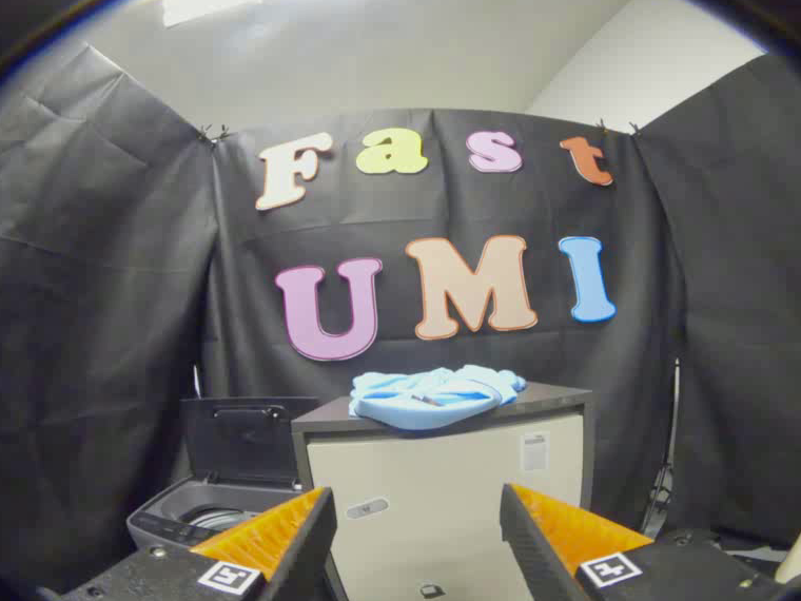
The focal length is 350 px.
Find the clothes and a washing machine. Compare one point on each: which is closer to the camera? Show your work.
Clothes: pixel (432, 396), depth ~ 38.3 cm
Washing machine: pixel (206, 520), depth ~ 51.3 cm
Depths: 38.3 < 51.3
Answer: clothes
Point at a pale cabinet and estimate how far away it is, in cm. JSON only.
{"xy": [442, 544], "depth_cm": 36.9}
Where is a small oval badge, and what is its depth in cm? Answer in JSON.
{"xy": [368, 507], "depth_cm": 36.5}
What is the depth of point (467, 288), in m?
0.915
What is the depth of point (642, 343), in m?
0.925
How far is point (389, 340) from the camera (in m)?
0.907
